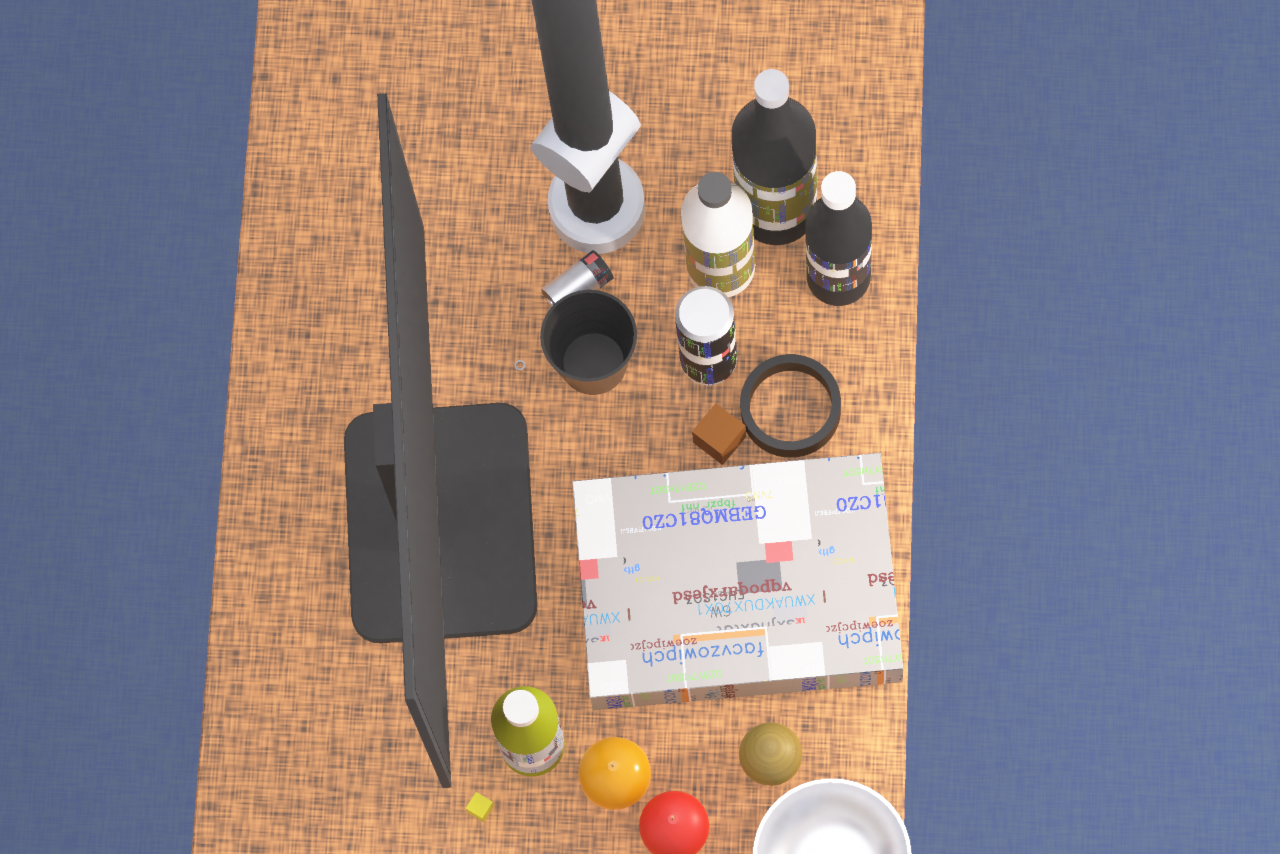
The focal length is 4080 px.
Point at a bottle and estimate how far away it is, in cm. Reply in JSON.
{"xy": [775, 160], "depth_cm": 362.4}
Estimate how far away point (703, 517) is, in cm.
368.6
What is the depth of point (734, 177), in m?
3.731
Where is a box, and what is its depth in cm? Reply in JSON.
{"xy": [737, 581], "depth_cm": 366.7}
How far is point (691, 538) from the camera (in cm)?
368.1
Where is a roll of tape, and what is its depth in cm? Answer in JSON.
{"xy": [783, 366], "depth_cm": 376.2}
